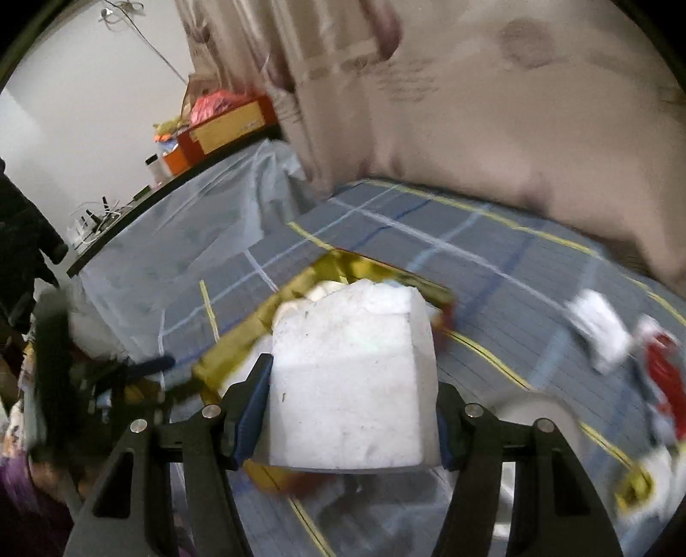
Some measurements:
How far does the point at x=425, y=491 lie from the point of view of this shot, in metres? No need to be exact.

0.15 metres.

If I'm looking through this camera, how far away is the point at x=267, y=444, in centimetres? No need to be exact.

8 centimetres.

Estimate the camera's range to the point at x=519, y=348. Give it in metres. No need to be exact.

0.21 metres.

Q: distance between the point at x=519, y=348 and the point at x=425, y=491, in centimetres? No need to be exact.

15 centimetres.

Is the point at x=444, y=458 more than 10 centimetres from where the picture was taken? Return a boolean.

False

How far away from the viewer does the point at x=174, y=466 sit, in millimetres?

193 millimetres.

